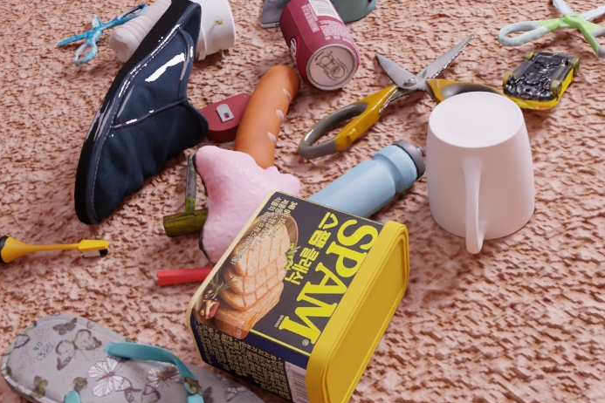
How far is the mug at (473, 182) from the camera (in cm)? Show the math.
Edges: (466, 92), (477, 253)
Actual span: about 12.2 cm
Span in pixels = sqrt((477 - 466)^2 + (253 - 92)^2) = 161 px
Focal length: about 800 px
Depth = focal length * actual span / span in pixels = 800 * 12.2 / 161 = 60.6 cm
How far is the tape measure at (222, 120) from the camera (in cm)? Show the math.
Edges: (200, 110), (244, 110)
Actual span: about 4.4 cm
Span in pixels = 244 - 200 = 44 px
Depth = focal length * actual span / span in pixels = 800 * 4.4 / 44 = 80.0 cm
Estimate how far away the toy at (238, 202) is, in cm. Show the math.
Edges: (215, 146), (215, 262)
Actual span: about 9.7 cm
Span in pixels = 262 - 146 = 116 px
Depth = focal length * actual span / span in pixels = 800 * 9.7 / 116 = 66.9 cm
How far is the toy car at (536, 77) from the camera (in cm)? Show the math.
Edges: (502, 78), (574, 78)
Actual span: about 6.4 cm
Span in pixels = 574 - 502 = 72 px
Depth = focal length * actual span / span in pixels = 800 * 6.4 / 72 = 71.1 cm
